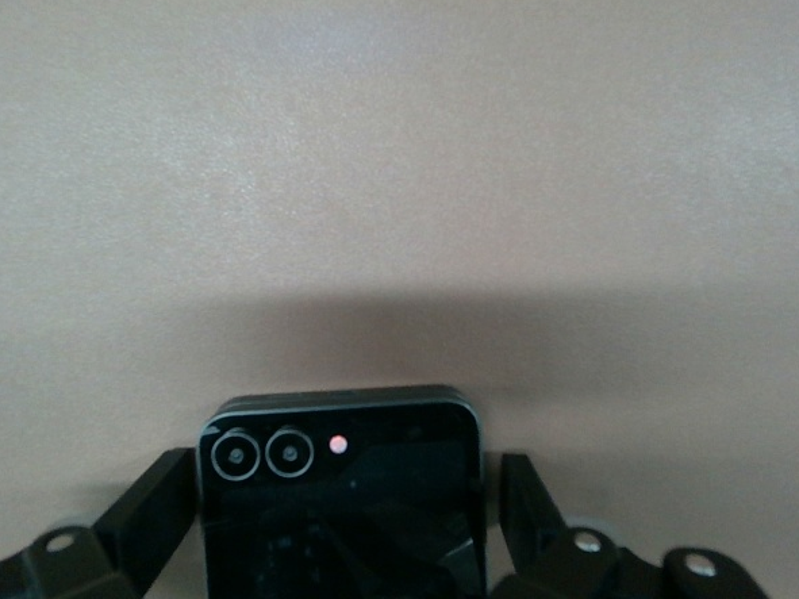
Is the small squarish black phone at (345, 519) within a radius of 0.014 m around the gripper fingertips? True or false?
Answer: False
